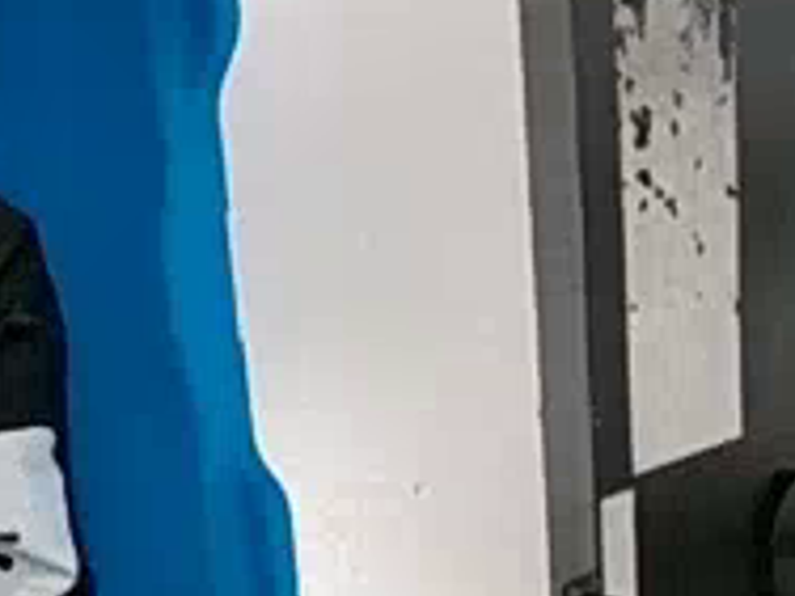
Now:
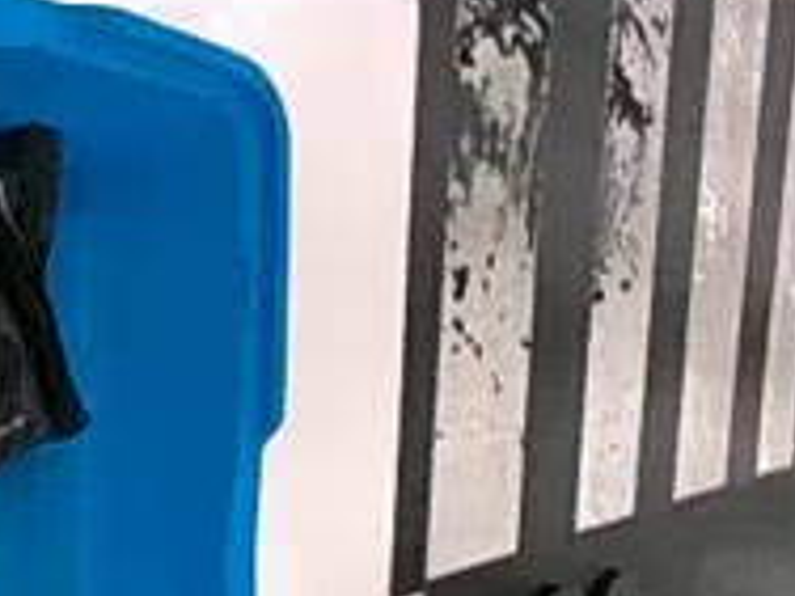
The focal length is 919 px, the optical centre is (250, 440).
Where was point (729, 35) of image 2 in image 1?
out of view
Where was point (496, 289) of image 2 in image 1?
[689, 131]
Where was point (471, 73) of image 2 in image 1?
out of view
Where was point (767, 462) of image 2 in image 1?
out of view
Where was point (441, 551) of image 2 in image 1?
[649, 442]
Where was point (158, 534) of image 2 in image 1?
[83, 292]
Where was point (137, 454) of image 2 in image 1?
[37, 168]
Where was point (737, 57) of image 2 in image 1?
out of view
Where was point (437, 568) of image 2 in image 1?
[646, 461]
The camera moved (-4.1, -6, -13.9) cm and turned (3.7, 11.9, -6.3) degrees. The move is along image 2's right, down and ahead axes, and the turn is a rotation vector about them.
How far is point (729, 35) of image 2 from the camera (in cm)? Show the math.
Match in image 1: out of view, so can't triangulate
Estimated depth ~ 294.2 cm
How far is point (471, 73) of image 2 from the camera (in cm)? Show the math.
Match in image 1: out of view, so can't triangulate
Estimated depth ~ 188.0 cm
